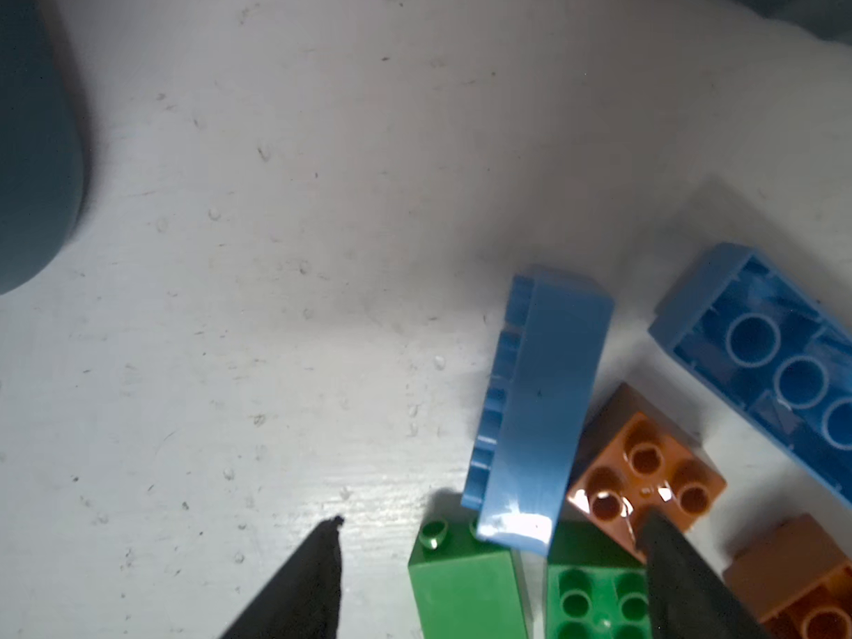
From the camera's view, a person staring at the square green brick near 463,571 hears 'look at the light blue lego near 746,332'. Which way do they turn, left or right?
[A] left
[B] right
Answer: [B] right
Cutting the photo along a vertical line between the square green brick near 463,571 and the light blue lego near 746,332, which half, right or left, would the square green brick near 463,571 end up in?
[A] left
[B] right
Answer: [A] left
